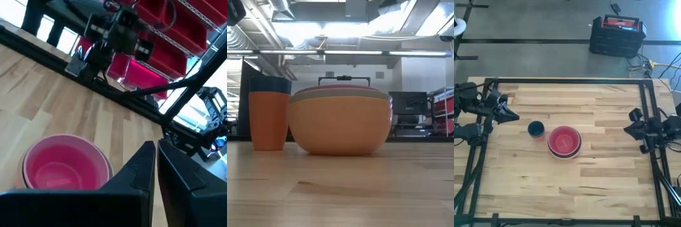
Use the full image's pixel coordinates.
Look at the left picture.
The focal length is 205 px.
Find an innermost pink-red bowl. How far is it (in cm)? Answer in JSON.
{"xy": [65, 165], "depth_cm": 41.8}
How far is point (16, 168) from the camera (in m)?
0.401
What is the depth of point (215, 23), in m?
2.232
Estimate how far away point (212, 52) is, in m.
0.776
